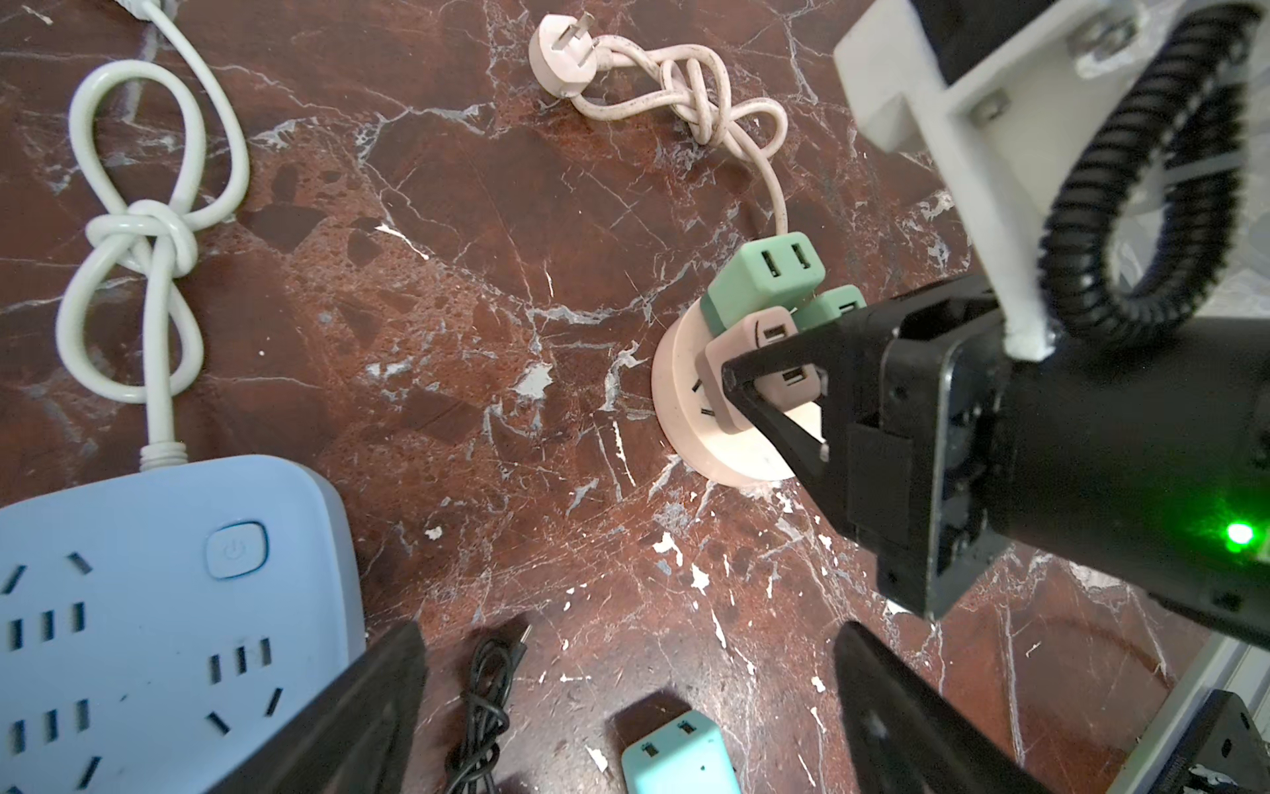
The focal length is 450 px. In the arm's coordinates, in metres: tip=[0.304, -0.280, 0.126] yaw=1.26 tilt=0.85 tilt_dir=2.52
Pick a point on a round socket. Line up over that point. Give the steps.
Round socket: pixel (686, 434)
Going straight down, the gripper lands at: (542, 605)
Offset right in the image ~ 0.064 m
Offset up in the image ~ 0.072 m
Image right, in the arm's axes = (cos(yaw), sin(yaw)) = (cos(1.26), sin(1.26)) = (0.306, 0.952)
Image up, in the arm's axes = (-sin(yaw), cos(yaw)) = (-0.952, 0.306)
Move = offset right * image right + offset up * image up = 0.064 * (0.306, 0.952) + 0.072 * (-0.952, 0.306) = (-0.049, 0.083) m
Target = tip + move = (0.304, -0.280) + (-0.049, 0.083) = (0.255, -0.197) m
Length of the move = sqrt((-0.049)**2 + 0.083**2) = 0.096 m
Lined up already (within 0.02 m)? 0.096 >= 0.02, so no
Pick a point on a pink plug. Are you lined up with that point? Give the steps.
Pink plug: pixel (762, 329)
Going straight down, the gripper lands at: (542, 605)
Offset right in the image ~ 0.074 m
Offset up in the image ~ 0.101 m
Image right, in the arm's axes = (cos(yaw), sin(yaw)) = (cos(1.26), sin(1.26)) = (0.306, 0.952)
Image up, in the arm's axes = (-sin(yaw), cos(yaw)) = (-0.952, 0.306)
Move = offset right * image right + offset up * image up = 0.074 * (0.306, 0.952) + 0.101 * (-0.952, 0.306) = (-0.074, 0.101) m
Target = tip + move = (0.304, -0.280) + (-0.074, 0.101) = (0.230, -0.179) m
Length of the move = sqrt((-0.074)**2 + 0.101**2) = 0.125 m
Lined up (within 0.02 m)? 0.125 >= 0.02, so no
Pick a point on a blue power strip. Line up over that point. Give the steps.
Blue power strip: pixel (137, 584)
Going straight down, the gripper lands at: (542, 605)
Offset right in the image ~ -0.127 m
Offset up in the image ~ 0.012 m
Image right, in the arm's axes = (cos(yaw), sin(yaw)) = (cos(1.26), sin(1.26)) = (0.306, 0.952)
Image up, in the arm's axes = (-sin(yaw), cos(yaw)) = (-0.952, 0.306)
Move = offset right * image right + offset up * image up = -0.127 * (0.306, 0.952) + 0.012 * (-0.952, 0.306) = (-0.050, -0.117) m
Target = tip + move = (0.304, -0.280) + (-0.050, -0.117) = (0.254, -0.397) m
Length of the move = sqrt((-0.050)**2 + (-0.117)**2) = 0.127 m
Lined up already (within 0.02 m)? 0.127 >= 0.02, so no
